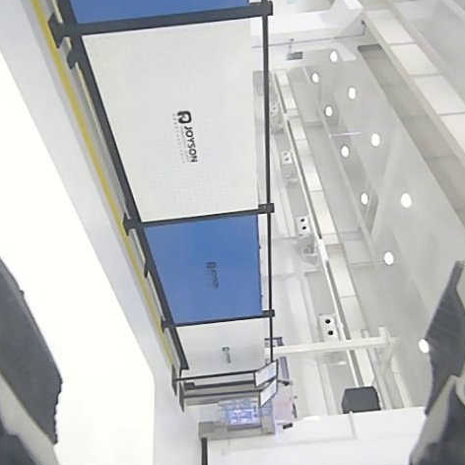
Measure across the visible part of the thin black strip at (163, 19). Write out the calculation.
Physical span ≈ 99.5 cm
Edge pixels: (62, 32), (273, 7)
Span in pixels = sqrt((273 - 62)^2 + (32 - 7)^2) = 212 px
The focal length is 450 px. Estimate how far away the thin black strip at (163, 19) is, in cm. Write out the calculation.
Depth = focal length * physical span / span in pixels = 450 * 99.5 / 212 = 211.2 cm
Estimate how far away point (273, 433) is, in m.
4.24
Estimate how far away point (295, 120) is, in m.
6.47
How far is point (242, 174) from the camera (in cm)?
265.5
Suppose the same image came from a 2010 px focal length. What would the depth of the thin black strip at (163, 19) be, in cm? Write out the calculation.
Depth = focal length * physical span / span in pixels = 2010 * 99.5 / 212 = 943.4 cm
